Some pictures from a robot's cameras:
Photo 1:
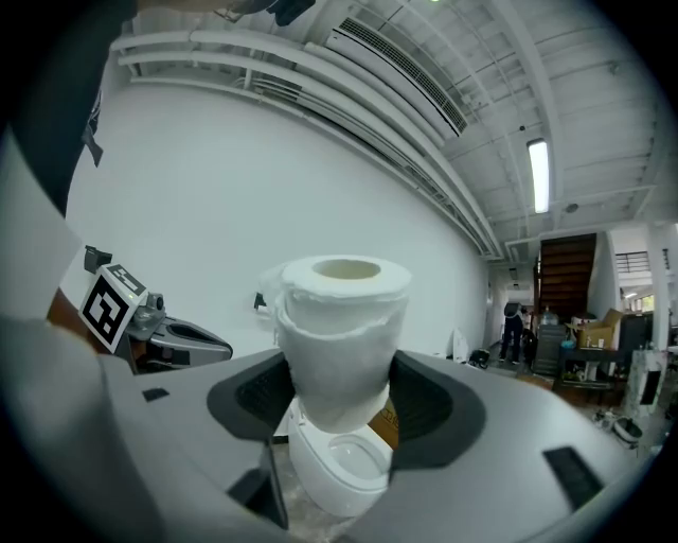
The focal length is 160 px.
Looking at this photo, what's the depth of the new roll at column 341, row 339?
6.4 centimetres, roughly.
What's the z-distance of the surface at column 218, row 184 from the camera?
Close to 74.8 centimetres.
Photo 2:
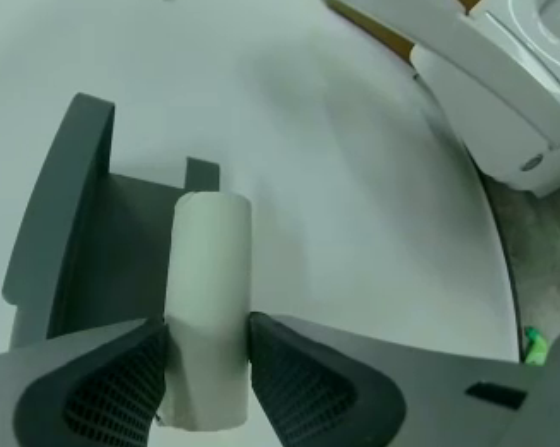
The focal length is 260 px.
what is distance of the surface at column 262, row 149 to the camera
It's about 28.8 centimetres away.
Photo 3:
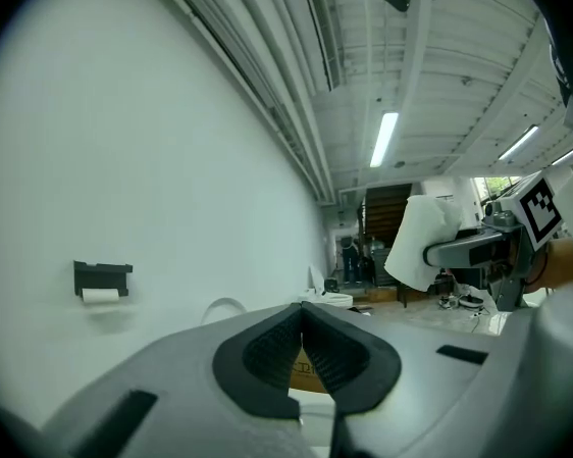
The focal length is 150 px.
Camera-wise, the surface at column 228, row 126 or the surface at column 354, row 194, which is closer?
The surface at column 228, row 126 sits closer.
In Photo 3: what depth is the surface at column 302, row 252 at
The surface at column 302, row 252 sits about 238.3 centimetres away.
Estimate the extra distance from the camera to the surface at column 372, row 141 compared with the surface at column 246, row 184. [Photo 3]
Approximately 99.1 centimetres.
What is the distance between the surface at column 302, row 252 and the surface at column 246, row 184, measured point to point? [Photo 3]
approx 153.5 centimetres
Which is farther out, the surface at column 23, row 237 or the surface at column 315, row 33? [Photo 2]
My answer is the surface at column 315, row 33.
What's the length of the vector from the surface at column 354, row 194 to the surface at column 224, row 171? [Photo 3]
I get 376.6 centimetres.
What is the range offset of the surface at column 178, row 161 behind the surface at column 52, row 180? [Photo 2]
14.3 centimetres farther.
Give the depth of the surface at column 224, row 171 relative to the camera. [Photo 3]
It's 91.4 centimetres away.
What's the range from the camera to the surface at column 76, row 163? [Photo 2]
Estimated at 8.6 centimetres.
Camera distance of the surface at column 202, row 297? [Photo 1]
It's about 68.9 centimetres away.
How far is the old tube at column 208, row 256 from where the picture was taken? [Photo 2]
I'd say 10.7 centimetres.
